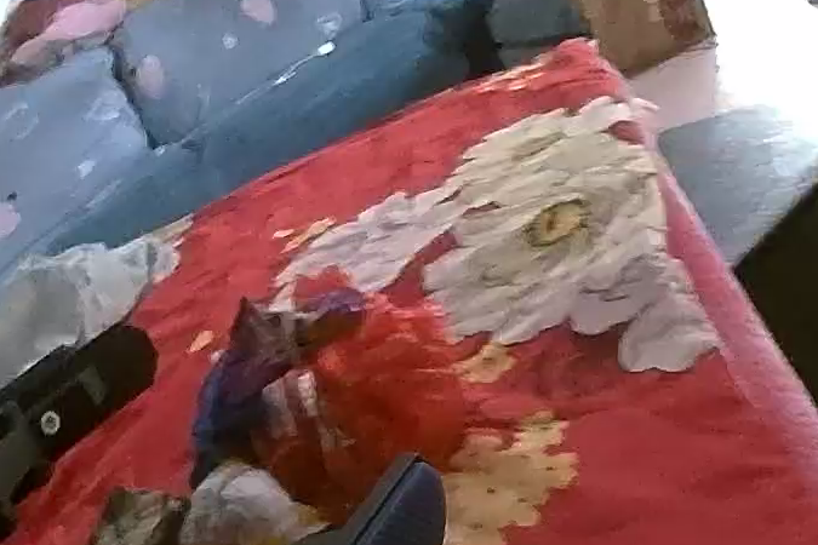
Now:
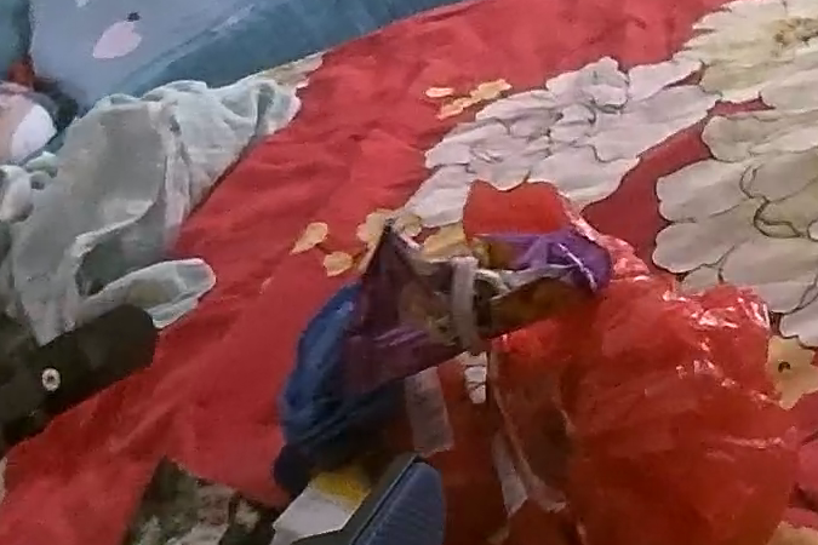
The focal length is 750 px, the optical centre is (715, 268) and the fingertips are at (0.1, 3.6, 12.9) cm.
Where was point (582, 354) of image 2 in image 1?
[350, 348]
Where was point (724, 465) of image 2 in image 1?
[415, 385]
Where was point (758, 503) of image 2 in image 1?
[438, 406]
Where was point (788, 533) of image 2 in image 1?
[477, 439]
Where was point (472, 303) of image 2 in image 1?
[293, 333]
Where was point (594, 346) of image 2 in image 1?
[354, 341]
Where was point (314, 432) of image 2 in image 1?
[211, 435]
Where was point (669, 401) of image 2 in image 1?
[385, 355]
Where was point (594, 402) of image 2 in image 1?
[354, 368]
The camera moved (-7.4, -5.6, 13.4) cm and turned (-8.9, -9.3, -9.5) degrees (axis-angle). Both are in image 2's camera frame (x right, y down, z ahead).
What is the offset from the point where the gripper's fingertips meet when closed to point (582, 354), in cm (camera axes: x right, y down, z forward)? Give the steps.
Match in image 1: (350, 348)
Lens distortion: noticeable, but triangulation still works here
Corrected for the turn = (350, 348) rotated by (8.9, 9.3, 9.5) degrees = (492, 182)
Parallax in y = 182 - 354 = -172 px
Pixels from centre = 182 - 268 = -86 px
Depth = (focal length * move down - pixels from centre * move ahead) / parallax = (750 * (-5.6) - (-86) * 13.4) / (-172) = (-4200 - (-1152.4)) / (-172) = -3047.6 / (-172) = 17.7 cm
Right of the camera = (x - centre x) * depth / focal length = (582 - 715) * 17.7 / 750 = -3.1 cm
Down from the camera = (y - centre y) * depth / focal length = (354 - 268) * 17.7 / 750 = 2.0 cm
Offset = (right, down, depth) - fingertips = (-3.1, 2.0, 17.7) - (0.1, 3.6, 12.9) = (-3.2, -1.6, 4.8) cm
Between the fingers? no
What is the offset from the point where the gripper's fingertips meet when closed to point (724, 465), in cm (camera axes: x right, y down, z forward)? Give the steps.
Match in image 1: (415, 385)
Lens distortion: noticeable, but triangulation still works here
Corrected for the turn = (415, 385) rotated by (8.9, 9.3, 9.5) degrees = (545, 227)
Parallax in y = 227 - 465 = -238 px
Pixels from centre = 227 - 268 = -41 px
Depth = (focal length * move down - pixels from centre * move ahead) / parallax = (750 * (-5.6) - (-41) * 13.4) / (-238) = (-4200 - (-549.4)) / (-238) = -3650.6 / (-238) = 15.3 cm
Right of the camera = (x - centre x) * depth / focal length = (724 - 715) * 15.3 / 750 = 0.2 cm
Down from the camera = (y - centre y) * depth / focal length = (465 - 268) * 15.3 / 750 = 4.0 cm
Offset = (right, down, depth) - fingertips = (0.2, 4.0, 15.3) - (0.1, 3.6, 12.9) = (0.1, 0.4, 2.4) cm
Between the fingers? no
